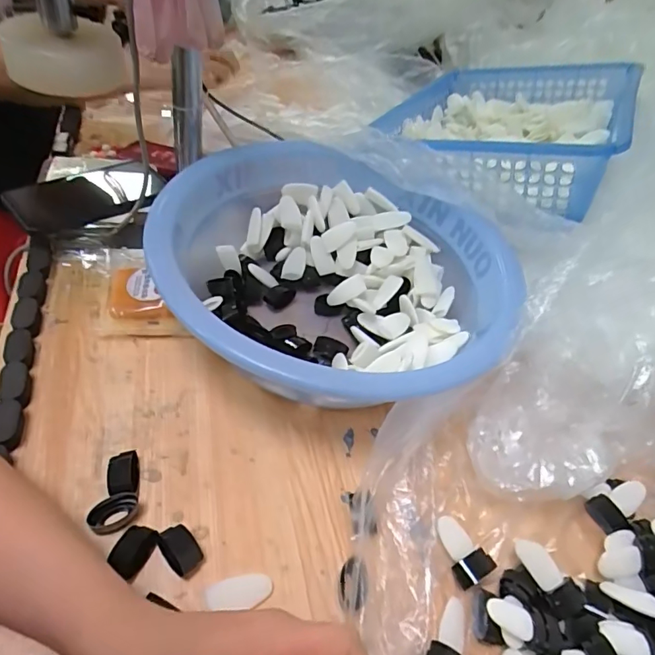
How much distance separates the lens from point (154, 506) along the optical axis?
36.1 cm

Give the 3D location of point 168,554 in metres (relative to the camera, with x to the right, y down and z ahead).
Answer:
(-0.110, 0.158, 0.329)

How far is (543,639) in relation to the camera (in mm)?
314

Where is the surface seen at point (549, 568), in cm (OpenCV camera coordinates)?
(16.9, 18.5, 36.3)

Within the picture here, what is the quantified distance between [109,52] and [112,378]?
29.9 centimetres

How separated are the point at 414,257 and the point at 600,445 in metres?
0.265

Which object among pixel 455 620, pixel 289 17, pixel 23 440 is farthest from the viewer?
pixel 289 17

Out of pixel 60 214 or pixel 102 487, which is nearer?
pixel 102 487

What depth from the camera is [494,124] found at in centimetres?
82.4

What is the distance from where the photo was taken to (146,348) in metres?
0.464

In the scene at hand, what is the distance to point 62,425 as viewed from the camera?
389mm

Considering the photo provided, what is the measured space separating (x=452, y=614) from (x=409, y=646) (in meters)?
0.040

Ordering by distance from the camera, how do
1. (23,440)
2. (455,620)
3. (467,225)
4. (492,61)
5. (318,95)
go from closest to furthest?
1. (455,620)
2. (23,440)
3. (467,225)
4. (318,95)
5. (492,61)

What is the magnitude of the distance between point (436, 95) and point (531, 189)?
397mm

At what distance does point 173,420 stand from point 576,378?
1.129ft

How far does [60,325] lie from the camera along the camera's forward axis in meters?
0.453

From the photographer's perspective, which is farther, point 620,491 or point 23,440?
point 620,491

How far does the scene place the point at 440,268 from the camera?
1.780 feet

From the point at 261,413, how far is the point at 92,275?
0.841 ft

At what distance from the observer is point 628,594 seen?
35.1cm

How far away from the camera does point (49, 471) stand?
1.194 ft

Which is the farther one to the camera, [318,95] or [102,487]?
[318,95]

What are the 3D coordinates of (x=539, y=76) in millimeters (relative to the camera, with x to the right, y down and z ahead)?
(381, -453, 855)
